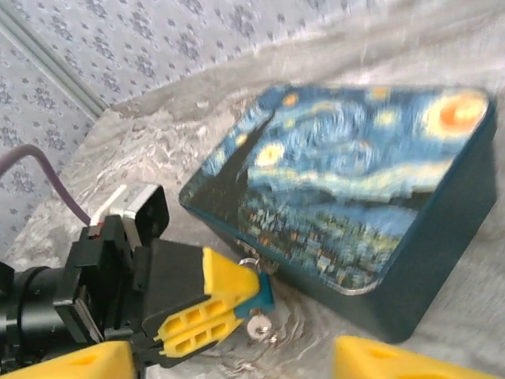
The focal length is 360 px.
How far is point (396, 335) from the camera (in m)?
0.20
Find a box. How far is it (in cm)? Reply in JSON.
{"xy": [345, 183], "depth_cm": 19.5}
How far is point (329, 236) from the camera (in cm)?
18.2
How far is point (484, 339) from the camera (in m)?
0.18
